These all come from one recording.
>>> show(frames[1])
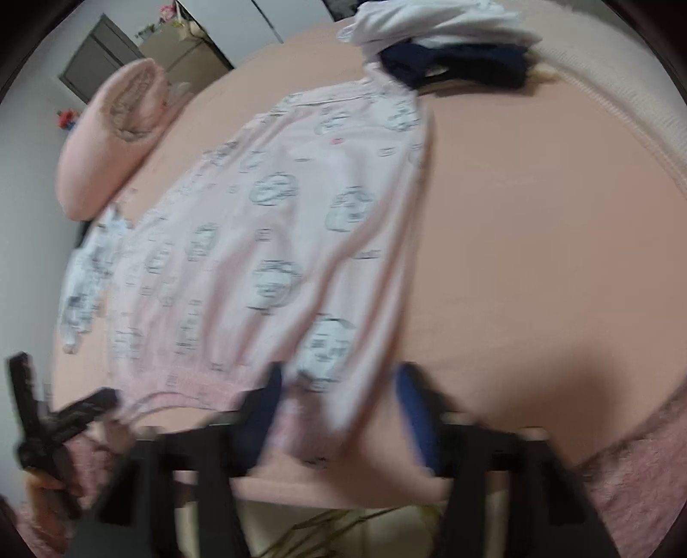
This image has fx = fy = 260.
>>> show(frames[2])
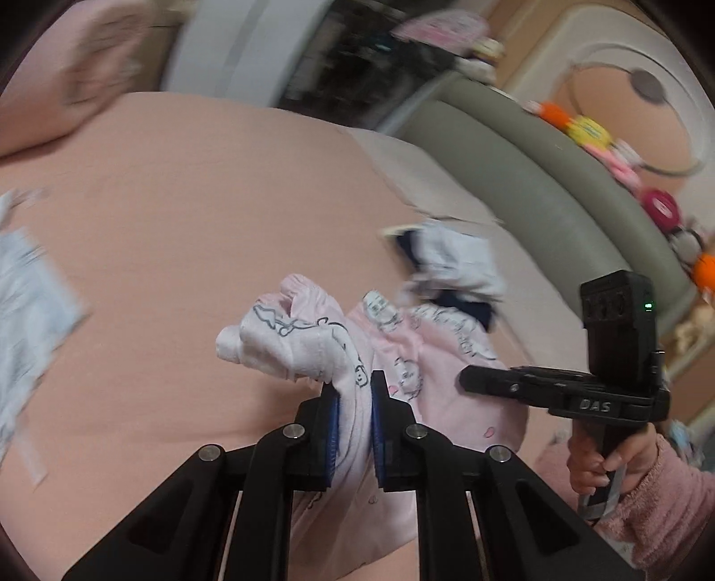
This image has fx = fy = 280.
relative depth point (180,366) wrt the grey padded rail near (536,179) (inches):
-24
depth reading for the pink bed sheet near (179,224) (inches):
13
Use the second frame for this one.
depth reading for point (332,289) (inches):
16
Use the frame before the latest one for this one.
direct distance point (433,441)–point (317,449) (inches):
2
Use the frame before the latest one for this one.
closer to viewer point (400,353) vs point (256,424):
point (256,424)
